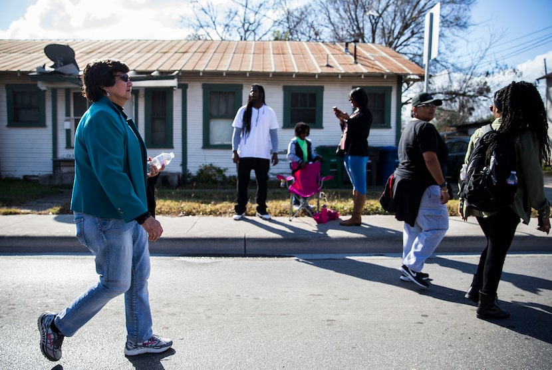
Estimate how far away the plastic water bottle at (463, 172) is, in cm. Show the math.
Edges: (464, 163), (462, 180)
Actual size: about 14.2 cm
Apparent size = sqrt((464 - 462)^2 + (180 - 163)^2) = 17 px
Focal length: about 470 px
Distance from the camera = focal length * actual size / apparent size = 470 * 14.2 / 17 = 392.6 cm
